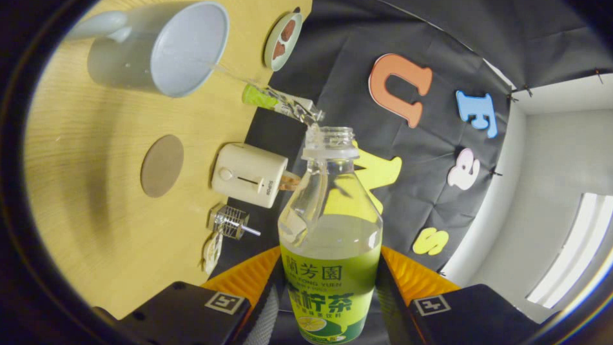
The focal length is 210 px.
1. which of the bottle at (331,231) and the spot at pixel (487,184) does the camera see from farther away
The spot at pixel (487,184) sits farther back.
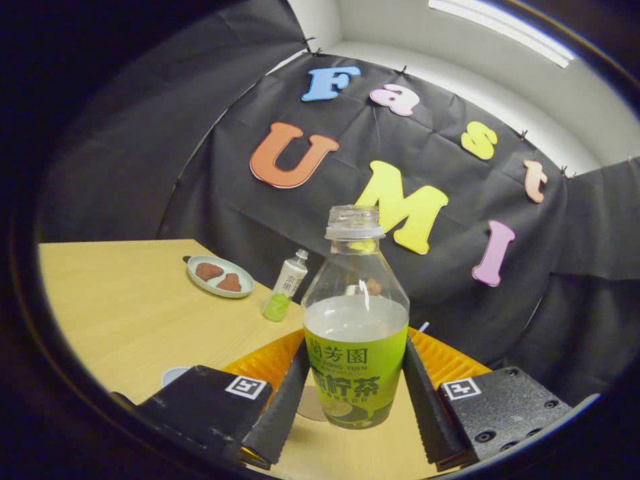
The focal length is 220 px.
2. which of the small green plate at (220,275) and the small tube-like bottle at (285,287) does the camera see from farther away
The small green plate sits farther back.
